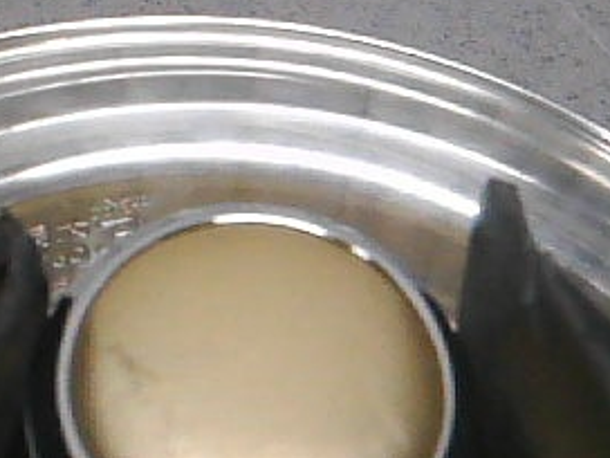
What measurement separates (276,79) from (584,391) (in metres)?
0.139

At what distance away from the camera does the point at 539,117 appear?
0.218 meters

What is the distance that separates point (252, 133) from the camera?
0.223m

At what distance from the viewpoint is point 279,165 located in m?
0.224

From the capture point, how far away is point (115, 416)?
10.3 centimetres

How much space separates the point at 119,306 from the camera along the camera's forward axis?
0.111 meters

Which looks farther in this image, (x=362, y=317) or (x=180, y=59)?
(x=180, y=59)

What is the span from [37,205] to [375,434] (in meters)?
0.120

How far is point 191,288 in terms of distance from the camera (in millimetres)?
113

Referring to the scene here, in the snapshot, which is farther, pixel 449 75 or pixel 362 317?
pixel 449 75

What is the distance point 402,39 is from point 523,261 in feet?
1.181

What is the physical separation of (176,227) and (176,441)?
2.3 cm

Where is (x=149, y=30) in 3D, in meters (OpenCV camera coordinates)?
(-0.031, -0.039, 0.216)

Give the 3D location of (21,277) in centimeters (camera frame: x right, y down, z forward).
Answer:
(-2.7, 0.5, 10.7)

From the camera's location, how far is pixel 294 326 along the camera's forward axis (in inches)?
4.39

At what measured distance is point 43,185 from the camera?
21.0 cm

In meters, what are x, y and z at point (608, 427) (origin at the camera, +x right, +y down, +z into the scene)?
(0.023, 0.015, 0.088)

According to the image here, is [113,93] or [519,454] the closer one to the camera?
[519,454]

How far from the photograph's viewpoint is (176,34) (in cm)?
21.7

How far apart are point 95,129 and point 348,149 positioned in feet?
0.168
